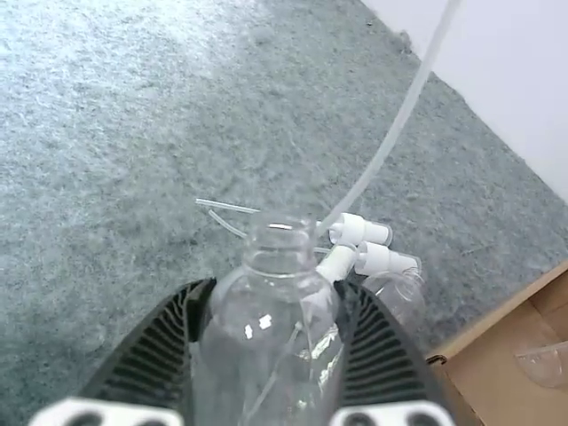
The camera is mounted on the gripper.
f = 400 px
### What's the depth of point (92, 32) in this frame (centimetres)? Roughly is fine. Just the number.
34

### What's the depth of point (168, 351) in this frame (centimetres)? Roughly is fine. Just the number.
9

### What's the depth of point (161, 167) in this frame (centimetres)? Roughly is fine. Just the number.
28

